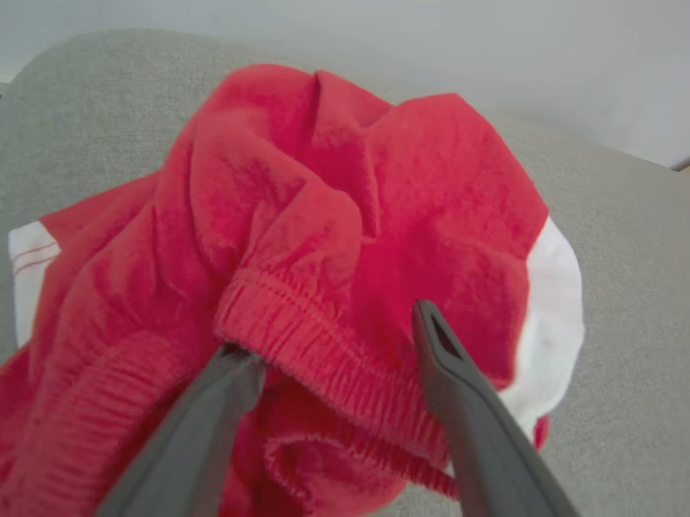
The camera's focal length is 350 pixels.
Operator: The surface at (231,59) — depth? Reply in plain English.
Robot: About 206 millimetres.
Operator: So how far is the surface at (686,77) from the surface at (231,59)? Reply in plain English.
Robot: I get 718 millimetres.
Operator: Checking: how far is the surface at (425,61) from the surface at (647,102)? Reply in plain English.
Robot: ~409 millimetres
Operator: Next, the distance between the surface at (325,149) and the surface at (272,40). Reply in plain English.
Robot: 396 millimetres
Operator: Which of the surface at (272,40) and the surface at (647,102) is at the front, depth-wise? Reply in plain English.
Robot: The surface at (272,40) is nearer the lens.
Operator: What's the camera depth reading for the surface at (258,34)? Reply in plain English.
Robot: Close to 436 millimetres.
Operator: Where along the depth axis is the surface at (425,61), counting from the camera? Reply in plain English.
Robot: The surface at (425,61) sits about 494 millimetres away.
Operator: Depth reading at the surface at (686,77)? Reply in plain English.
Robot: About 548 millimetres from the camera.
